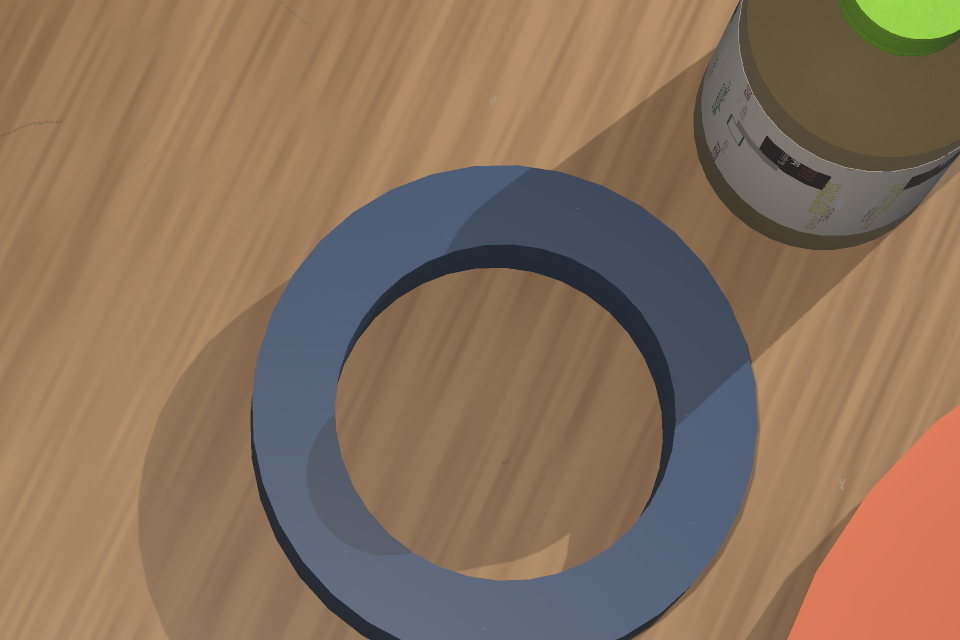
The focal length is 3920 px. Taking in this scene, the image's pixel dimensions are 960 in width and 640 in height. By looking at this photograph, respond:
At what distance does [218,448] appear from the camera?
0.888m

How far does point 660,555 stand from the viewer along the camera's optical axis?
2.842 feet

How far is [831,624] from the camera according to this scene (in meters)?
0.872

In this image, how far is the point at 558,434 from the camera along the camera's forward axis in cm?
89.5

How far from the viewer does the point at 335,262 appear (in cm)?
87.4

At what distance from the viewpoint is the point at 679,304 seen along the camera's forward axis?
34.58 inches

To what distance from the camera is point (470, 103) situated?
2.983 feet

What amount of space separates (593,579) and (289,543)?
0.067 m

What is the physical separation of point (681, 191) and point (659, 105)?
0.021m

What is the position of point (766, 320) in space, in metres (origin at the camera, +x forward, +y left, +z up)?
(0.904, -0.066, 0.000)

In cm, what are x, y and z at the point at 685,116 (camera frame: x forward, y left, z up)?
(91.2, -4.8, 4.7)

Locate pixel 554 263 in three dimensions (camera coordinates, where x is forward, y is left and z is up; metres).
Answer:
(0.888, -0.017, 0.013)

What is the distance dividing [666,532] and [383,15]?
0.141 metres

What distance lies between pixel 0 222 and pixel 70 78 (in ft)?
0.123

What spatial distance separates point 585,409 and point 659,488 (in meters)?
0.035

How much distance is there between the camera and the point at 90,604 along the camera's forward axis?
0.878 metres

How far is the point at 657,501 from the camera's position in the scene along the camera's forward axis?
2.850 feet

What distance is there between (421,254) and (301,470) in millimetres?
56
